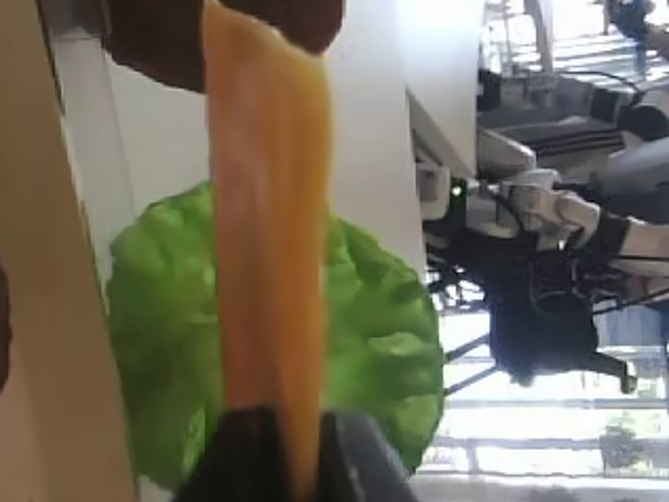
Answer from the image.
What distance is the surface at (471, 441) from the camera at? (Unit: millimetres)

About 3767 mm.

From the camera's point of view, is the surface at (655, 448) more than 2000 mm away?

Yes.

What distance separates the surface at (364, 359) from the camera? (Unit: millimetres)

About 325 mm.

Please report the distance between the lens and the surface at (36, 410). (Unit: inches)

About 11.3 in.

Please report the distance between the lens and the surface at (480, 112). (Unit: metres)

About 1.748 m.

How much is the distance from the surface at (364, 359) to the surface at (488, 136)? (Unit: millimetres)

About 1390 mm.

